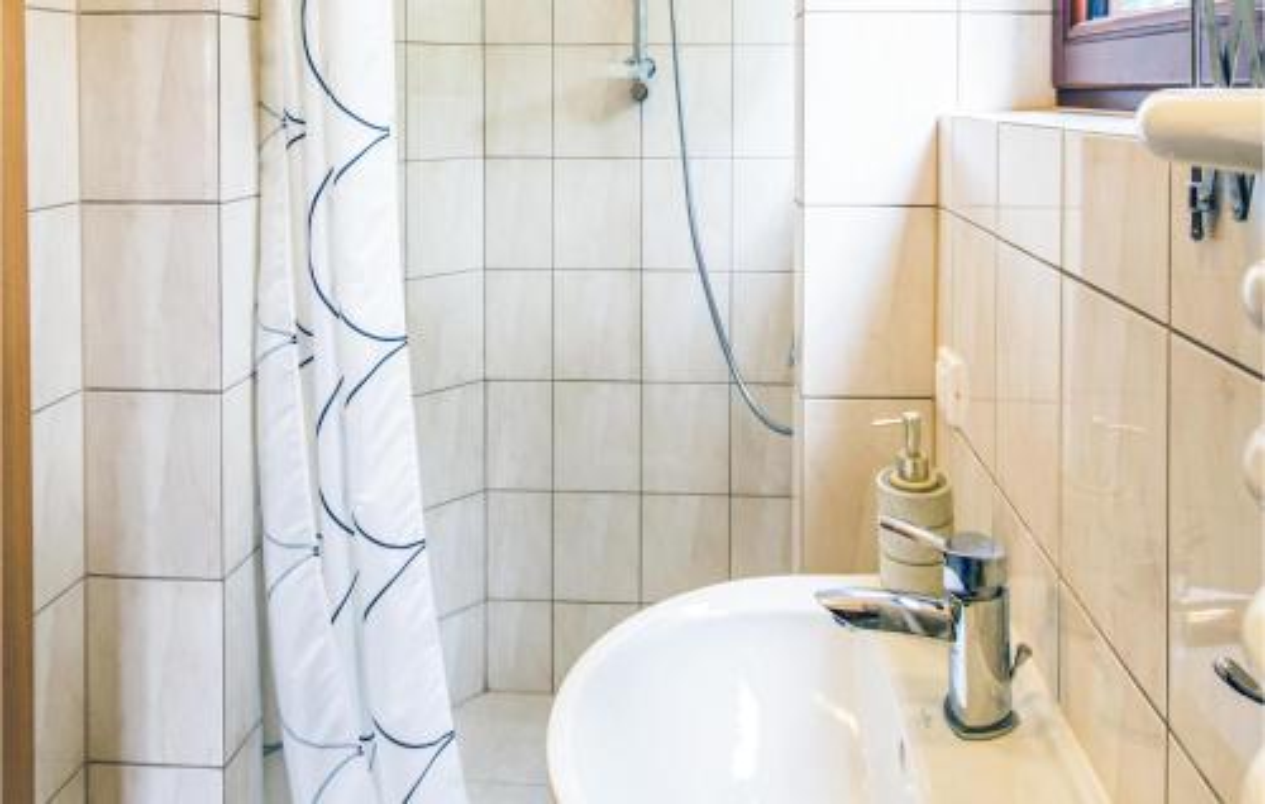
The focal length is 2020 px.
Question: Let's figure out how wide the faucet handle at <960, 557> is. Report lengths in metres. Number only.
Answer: 0.04

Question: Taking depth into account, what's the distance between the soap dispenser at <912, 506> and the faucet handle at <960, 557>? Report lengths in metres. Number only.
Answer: 0.26

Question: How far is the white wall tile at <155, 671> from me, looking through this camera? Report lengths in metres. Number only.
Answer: 2.03

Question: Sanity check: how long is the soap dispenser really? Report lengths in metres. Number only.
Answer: 0.15

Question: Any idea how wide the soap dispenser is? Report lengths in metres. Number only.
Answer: 0.06

